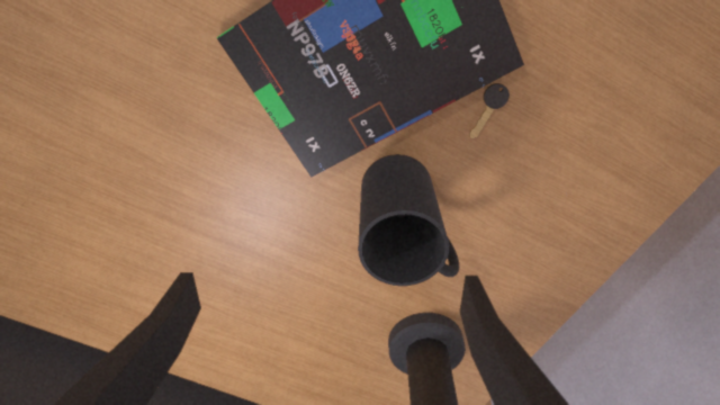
Question: Estimate the distance that separates the key located at (492, 104) and the mug located at (403, 235). (Unit: centimeters) Leave out the unit.
Answer: 14.4

Question: Looking at this photo, what's the depth of the book located at (366, 66) (centimeters)? Leave out the unit.
Answer: 37.0

Question: The key located at (492, 104) — depth (centimeters)? Leave out the unit.
Answer: 39.0

Question: Need the farther of point (628, 280) and point (600, 254) from the camera.
Answer: point (628, 280)

Question: Is point (295, 223) or is point (557, 88) the farther one from the camera?
Answer: point (295, 223)

Question: How far is the mug located at (403, 235) from me, looking through this camera (centimeters)? Leave out the unit.
Answer: 41.5

Question: Point (82, 212) or point (231, 347), farther from camera?
Answer: point (231, 347)

